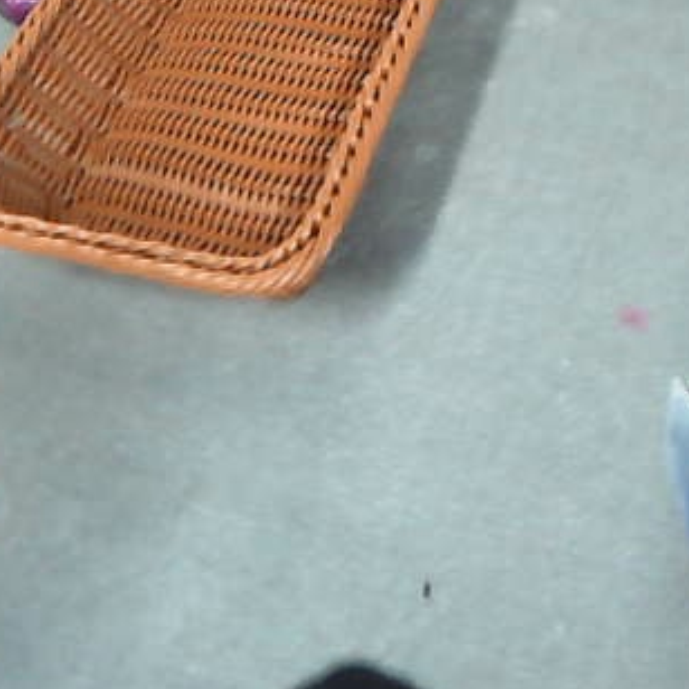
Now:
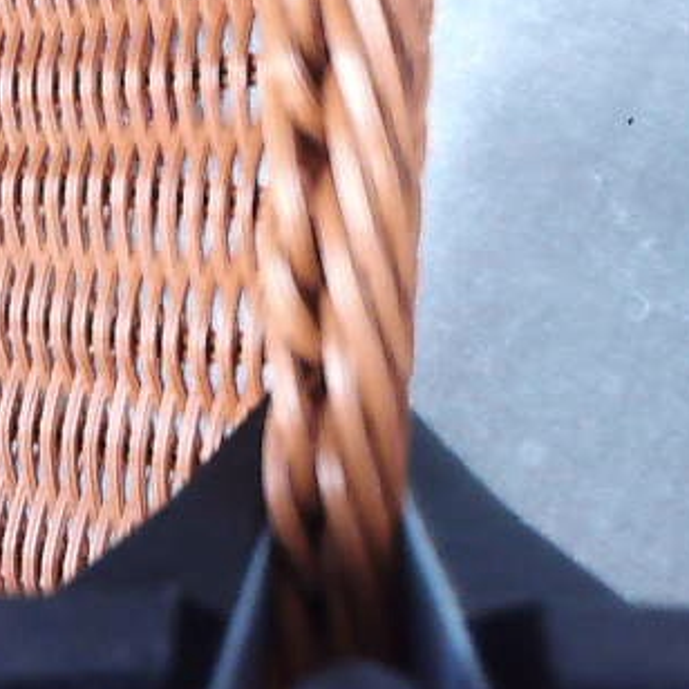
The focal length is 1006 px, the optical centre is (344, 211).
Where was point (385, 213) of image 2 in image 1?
moved
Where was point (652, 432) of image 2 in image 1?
[510, 109]
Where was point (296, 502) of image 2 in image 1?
on the gripper
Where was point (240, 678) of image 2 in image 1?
on the gripper
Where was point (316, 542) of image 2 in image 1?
on the gripper
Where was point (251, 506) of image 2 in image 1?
on the gripper
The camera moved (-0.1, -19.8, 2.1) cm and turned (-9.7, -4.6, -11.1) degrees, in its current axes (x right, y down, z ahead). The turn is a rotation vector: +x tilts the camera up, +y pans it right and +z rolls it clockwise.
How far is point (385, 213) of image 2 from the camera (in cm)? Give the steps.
Same point in image 1: it moved, so can't triangulate
Depth by eye ≈ 9.2 cm
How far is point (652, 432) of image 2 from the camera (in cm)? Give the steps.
Same point in image 1: (510, 109)
Lens distortion: small
Without the rotation = (510, 109) rotated by (9.7, 4.6, 11.1) degrees = (635, -26)
Shift in y = -26 − 432 = -458 px
Pixels from centre = -26 − 211 = -237 px
Depth = (focal length × move down − pixels from centre × move ahead) ÷ shift = (1006 × (-19.8) − (-237) × 2.1) ÷ (-458) = (-19918.8 − (-497.7)) ÷ (-458) = -19421.1 ÷ (-458) = 42.4 cm
